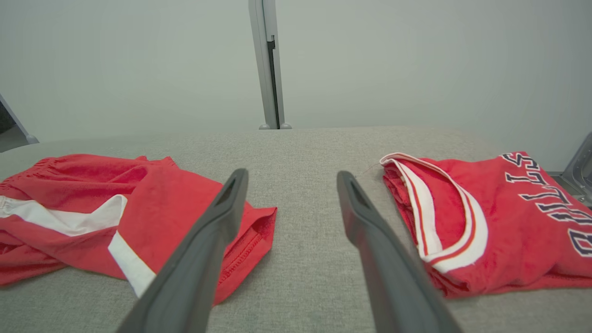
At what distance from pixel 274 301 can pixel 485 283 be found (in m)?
0.16

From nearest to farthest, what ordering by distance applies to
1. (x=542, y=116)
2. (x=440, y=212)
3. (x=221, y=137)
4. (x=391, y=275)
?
(x=391, y=275)
(x=440, y=212)
(x=221, y=137)
(x=542, y=116)

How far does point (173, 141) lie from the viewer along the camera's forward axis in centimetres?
43.1

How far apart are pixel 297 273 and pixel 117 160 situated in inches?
10.16

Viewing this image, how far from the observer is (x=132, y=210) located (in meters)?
0.20

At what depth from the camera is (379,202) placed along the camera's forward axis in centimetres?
25.9

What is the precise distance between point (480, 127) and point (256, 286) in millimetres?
814

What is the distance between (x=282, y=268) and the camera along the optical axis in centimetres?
20.0

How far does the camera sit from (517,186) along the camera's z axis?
0.24 meters

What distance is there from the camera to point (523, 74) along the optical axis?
0.59 meters

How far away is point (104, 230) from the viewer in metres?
0.20

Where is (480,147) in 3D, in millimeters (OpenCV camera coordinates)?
(303, -27, 360)

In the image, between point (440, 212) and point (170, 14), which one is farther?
point (170, 14)

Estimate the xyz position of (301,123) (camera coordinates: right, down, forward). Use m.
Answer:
(0.023, -0.135, 0.742)

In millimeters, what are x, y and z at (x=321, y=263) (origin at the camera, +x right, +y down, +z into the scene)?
(23, 89, 201)

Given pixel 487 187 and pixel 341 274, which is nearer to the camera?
pixel 341 274

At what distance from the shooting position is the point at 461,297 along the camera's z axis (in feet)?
0.56

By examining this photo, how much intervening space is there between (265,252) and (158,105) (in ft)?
2.47

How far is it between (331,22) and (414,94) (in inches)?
12.34

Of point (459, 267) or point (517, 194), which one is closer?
point (459, 267)

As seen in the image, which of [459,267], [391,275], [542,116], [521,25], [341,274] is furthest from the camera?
[542,116]

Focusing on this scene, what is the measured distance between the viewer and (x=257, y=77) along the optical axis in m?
0.67

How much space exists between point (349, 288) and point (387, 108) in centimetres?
61.9
